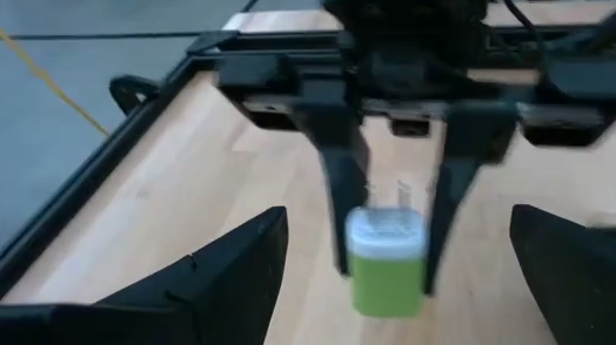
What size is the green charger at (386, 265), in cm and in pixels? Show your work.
Real size ≈ 4.3 cm
Edges: (386, 208), (386, 317)
Size in pixels = 317 − 208 = 109 px
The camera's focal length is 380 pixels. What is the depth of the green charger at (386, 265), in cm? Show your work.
Depth = focal length × real size / size in pixels = 380 × 4.3 / 109 = 15.0 cm
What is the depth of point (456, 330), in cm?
24.8
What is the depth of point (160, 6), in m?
3.14
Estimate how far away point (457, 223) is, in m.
0.30
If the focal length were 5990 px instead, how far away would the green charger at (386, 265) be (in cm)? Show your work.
Depth = focal length × real size / size in pixels = 5990 × 4.3 / 109 = 236.3 cm
